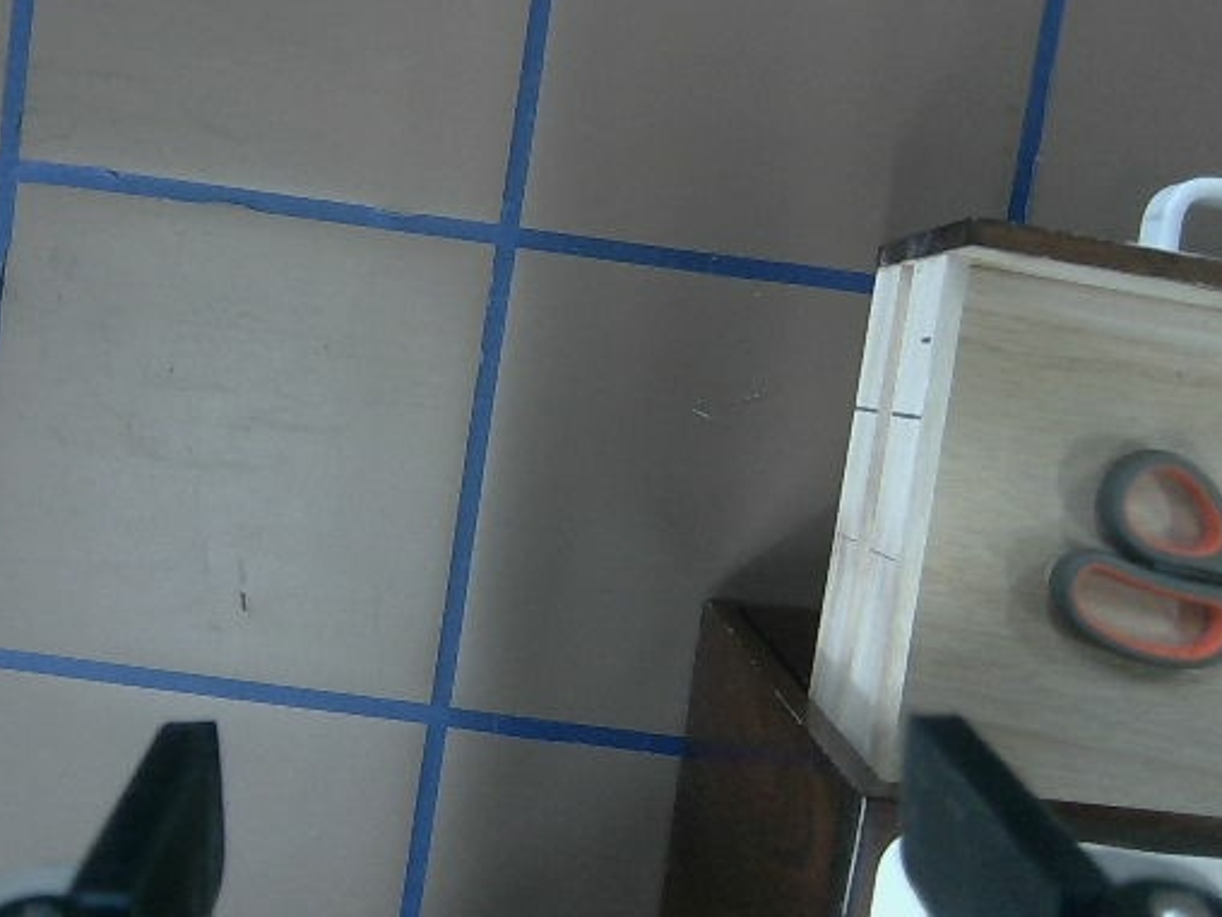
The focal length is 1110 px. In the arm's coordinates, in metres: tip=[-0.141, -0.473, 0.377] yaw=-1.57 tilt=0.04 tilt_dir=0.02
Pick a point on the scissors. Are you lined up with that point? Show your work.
Scissors: at (1148, 598)
Going straight down, the gripper lands at: (495, 410)
Offset right in the picture ≈ 0.245 m
Offset up in the picture ≈ -0.057 m
Picture right, in the arm's axes = (cos(yaw), sin(yaw)) = (cos(-1.57), sin(-1.57)) = (0.001, -1.000)
Picture up, in the arm's axes = (-sin(yaw), cos(yaw)) = (1.000, 0.001)
Move = offset right × picture right + offset up × picture up = 0.245 × (0.001, -1.000) + (-0.057) × (1.000, 0.001) = (-0.057, -0.245) m
Goal = tip + move = (-0.141, -0.473) + (-0.057, -0.245) = (-0.198, -0.718) m
Length of the move = √((-0.057)² + (-0.245)²) = 0.252 m
Lined up (within 0.02 m)? 0.252 ≥ 0.02, so no
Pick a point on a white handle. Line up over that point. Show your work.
White handle: at (1170, 205)
Going straight down, the gripper lands at: (495, 410)
Offset right in the picture ≈ 0.234 m
Offset up in the picture ≈ 0.090 m
Picture right, in the arm's axes = (cos(yaw), sin(yaw)) = (cos(-1.57), sin(-1.57)) = (0.001, -1.000)
Picture up, in the arm's axes = (-sin(yaw), cos(yaw)) = (1.000, 0.001)
Move = offset right × picture right + offset up × picture up = 0.234 × (0.001, -1.000) + 0.090 × (1.000, 0.001) = (0.090, -0.234) m
Goal = tip + move = (-0.141, -0.473) + (0.090, -0.234) = (-0.051, -0.707) m
Length of the move = √(0.090² + (-0.234)²) = 0.251 m
Lined up before the move (within 0.02 m)? 0.251 ≥ 0.02, so no
